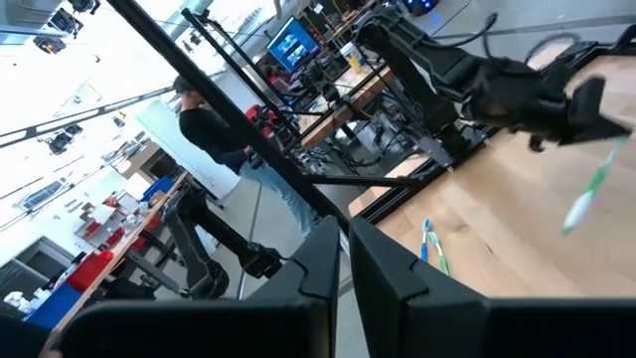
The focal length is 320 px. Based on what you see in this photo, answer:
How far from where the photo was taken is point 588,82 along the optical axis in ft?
1.353

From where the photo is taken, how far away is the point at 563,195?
543 millimetres

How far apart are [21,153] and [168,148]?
6.504ft

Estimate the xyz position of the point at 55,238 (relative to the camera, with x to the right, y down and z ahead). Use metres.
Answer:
(-3.531, 0.842, 4.315)

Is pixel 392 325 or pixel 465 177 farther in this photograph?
pixel 465 177

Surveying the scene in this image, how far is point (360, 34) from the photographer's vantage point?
65.6cm

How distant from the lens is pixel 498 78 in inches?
17.03

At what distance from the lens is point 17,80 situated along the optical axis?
136.65 inches

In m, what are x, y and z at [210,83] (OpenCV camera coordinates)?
(-0.234, -0.206, 0.711)

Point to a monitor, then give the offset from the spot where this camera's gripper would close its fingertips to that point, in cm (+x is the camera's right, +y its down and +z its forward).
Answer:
[296, 42], offset (-21.2, -141.0, 323.5)

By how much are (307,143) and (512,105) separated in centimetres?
168.4

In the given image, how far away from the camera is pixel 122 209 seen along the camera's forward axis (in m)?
4.346

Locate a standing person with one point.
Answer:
[224, 134]

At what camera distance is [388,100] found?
2919mm

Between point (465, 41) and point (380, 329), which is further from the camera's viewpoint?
point (465, 41)

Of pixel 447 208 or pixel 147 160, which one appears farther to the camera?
pixel 147 160

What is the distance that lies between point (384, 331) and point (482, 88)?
45.9cm

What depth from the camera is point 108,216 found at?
13.792 feet

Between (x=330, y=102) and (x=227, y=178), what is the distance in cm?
448.3
